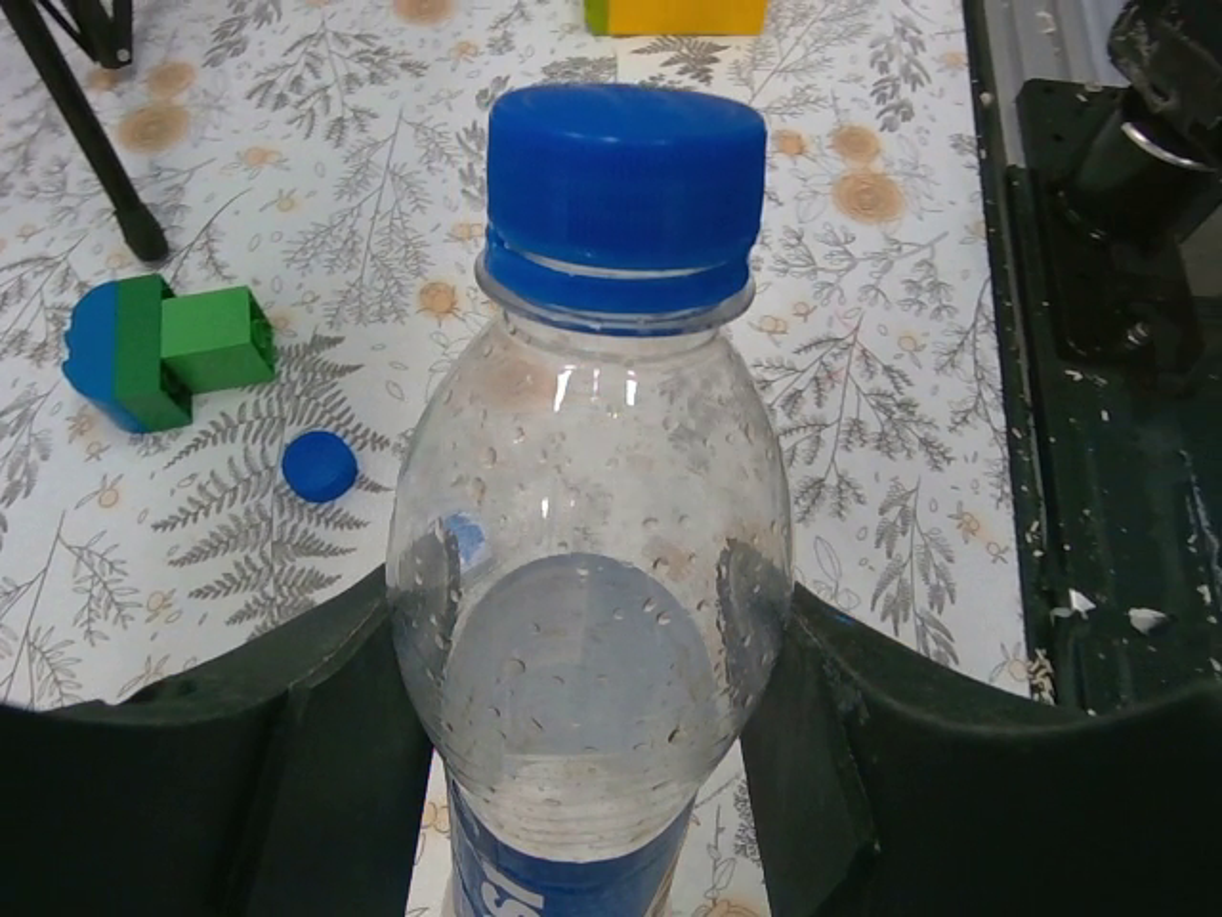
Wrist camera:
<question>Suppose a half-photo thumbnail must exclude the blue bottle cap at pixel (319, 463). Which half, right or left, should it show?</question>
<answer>right</answer>
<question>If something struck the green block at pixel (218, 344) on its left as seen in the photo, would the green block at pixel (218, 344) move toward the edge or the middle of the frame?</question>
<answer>the middle</answer>
